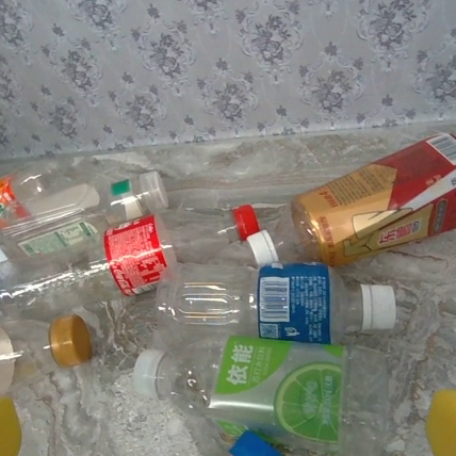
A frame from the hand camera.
Q: After spinning the image half a turn, is the loose gold cap at 70,339 on the left-hand side?
[A] yes [B] no
A: B
Q: Viewing this image upside down (turned, not mirrored), which side of the green-labelled bottle at 276,389 is the loose gold cap at 70,339 on, left or right?
[A] left [B] right
A: B
